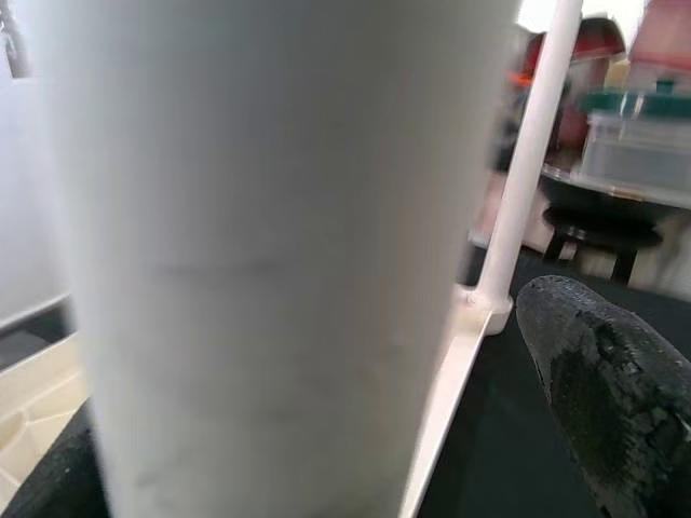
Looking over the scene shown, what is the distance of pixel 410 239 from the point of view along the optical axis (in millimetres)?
66

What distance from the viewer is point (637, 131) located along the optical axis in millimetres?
866

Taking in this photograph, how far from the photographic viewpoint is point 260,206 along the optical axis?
0.053 m

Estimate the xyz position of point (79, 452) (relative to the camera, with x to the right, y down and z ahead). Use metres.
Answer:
(-0.038, 0.028, 0.062)

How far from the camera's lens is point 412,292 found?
66mm

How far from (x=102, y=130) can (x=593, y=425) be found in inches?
3.31

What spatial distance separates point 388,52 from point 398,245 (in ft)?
0.087

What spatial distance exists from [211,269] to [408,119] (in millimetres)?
36

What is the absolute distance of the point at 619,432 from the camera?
63 mm

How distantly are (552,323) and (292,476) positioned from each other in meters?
0.052

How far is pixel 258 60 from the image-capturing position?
0.167 feet

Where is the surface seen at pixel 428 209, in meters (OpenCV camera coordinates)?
(0.013, -0.007, 0.069)

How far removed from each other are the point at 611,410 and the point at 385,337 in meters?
0.036

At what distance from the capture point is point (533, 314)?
8.8 cm

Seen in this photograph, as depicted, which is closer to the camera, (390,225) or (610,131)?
(390,225)

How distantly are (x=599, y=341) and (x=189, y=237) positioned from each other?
0.069 m

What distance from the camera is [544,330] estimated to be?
0.081 meters

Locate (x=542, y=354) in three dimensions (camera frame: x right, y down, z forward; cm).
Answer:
(3.7, 1.9, 8.2)

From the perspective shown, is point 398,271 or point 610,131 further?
point 610,131

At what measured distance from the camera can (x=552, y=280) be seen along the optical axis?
0.099m

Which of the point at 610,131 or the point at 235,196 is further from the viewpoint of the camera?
the point at 610,131
